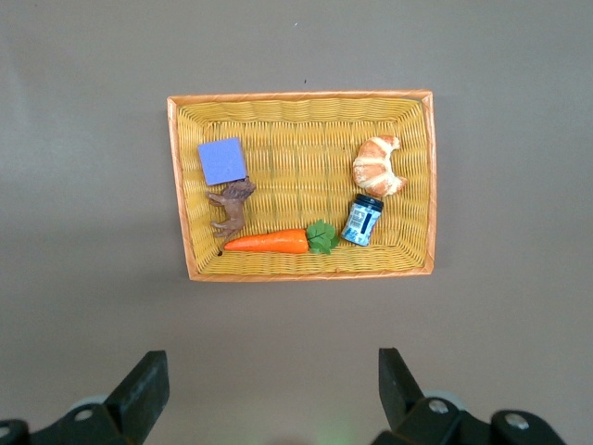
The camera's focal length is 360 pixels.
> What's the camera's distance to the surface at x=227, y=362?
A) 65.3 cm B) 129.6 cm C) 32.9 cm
A
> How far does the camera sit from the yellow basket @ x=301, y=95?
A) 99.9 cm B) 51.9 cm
B
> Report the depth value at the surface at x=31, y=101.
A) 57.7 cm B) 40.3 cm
A
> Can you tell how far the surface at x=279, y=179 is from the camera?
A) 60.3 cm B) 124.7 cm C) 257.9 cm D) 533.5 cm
A
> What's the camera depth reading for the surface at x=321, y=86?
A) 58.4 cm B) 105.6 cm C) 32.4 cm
A
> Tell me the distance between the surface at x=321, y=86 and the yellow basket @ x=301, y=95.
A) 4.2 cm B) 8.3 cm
B
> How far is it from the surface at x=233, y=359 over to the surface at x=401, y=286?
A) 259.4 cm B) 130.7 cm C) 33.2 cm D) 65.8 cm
C
